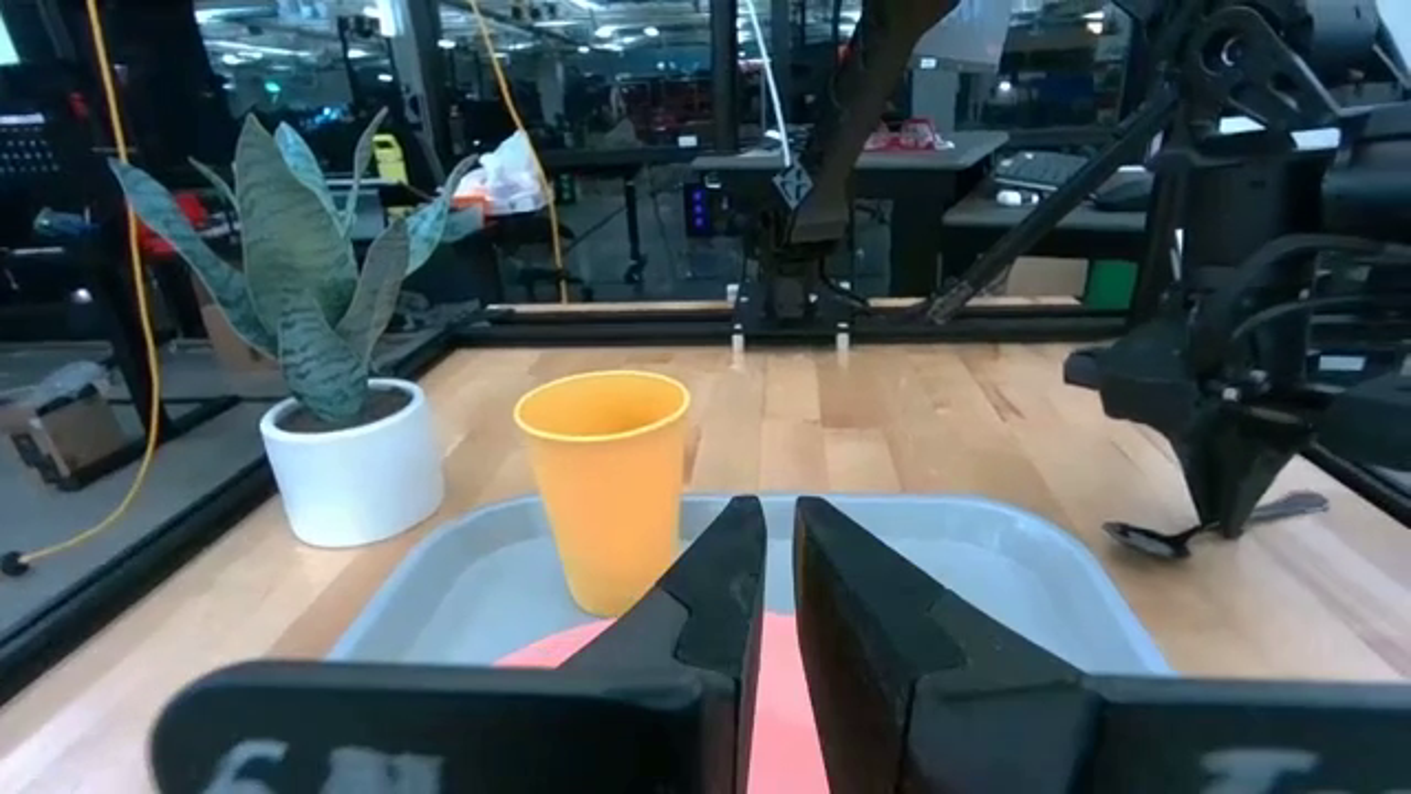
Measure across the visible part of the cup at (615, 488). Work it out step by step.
Real size ~ 6.9 cm
Edge pixels: (546, 511), (683, 467)
Size in pixels = sqrt((683 - 546)**2 + (511 - 467)**2) = 144 px
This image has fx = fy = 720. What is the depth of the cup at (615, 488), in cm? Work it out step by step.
Depth = focal length * real size / size in pixels = 720 * 6.9 / 144 = 34.5 cm
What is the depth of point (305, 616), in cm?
37.1
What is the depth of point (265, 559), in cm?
42.0
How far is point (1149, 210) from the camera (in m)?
0.699
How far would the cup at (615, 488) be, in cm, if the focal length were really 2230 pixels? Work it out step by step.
Depth = focal length * real size / size in pixels = 2230 * 6.9 / 144 = 106.9 cm
